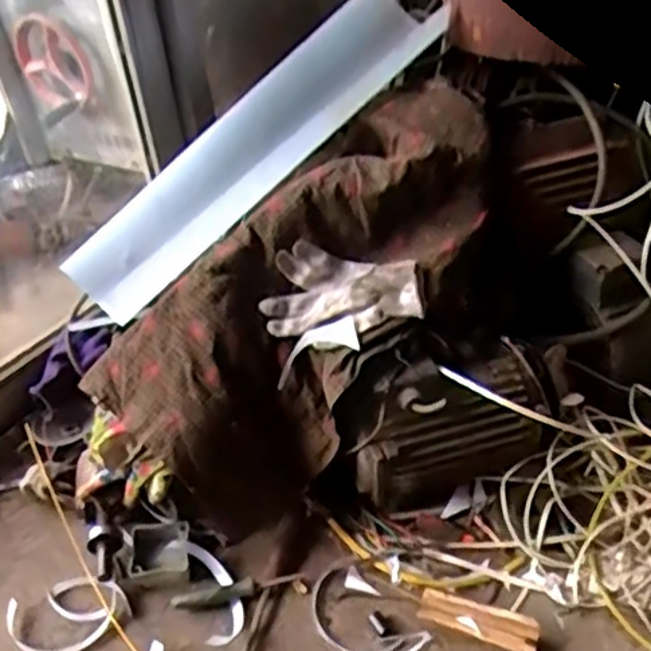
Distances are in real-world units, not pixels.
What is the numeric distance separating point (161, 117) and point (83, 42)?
0.22 meters

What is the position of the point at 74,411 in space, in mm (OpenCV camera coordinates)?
(-364, 124, 1131)

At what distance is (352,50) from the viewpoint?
1113 mm

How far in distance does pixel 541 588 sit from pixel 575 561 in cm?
5.4

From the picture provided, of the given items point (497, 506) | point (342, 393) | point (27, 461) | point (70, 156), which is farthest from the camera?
point (70, 156)

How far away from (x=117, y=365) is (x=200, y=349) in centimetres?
9.9

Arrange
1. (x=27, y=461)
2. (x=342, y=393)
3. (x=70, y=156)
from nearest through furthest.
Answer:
(x=342, y=393) → (x=27, y=461) → (x=70, y=156)

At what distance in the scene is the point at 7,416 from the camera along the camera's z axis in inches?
44.83

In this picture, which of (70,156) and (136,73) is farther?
(70,156)

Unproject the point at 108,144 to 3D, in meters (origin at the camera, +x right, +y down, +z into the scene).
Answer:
(-0.414, -0.345, 1.474)

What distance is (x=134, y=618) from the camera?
0.95 metres

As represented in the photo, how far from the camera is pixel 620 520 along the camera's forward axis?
97.5cm

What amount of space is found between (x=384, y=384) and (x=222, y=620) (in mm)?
338

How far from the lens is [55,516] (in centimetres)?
104.2

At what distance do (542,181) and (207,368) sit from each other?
0.50 m

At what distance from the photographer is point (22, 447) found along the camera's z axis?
111.5 cm

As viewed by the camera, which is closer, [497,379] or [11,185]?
[497,379]

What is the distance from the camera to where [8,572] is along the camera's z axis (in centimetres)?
99.6

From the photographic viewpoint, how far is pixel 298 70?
1.09 meters

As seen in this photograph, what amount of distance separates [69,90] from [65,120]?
3.32 inches

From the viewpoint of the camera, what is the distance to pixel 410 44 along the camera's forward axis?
3.558 ft

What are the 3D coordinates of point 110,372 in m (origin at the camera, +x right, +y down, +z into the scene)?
(-0.250, 0.055, 0.908)

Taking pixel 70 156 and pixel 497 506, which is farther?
pixel 70 156
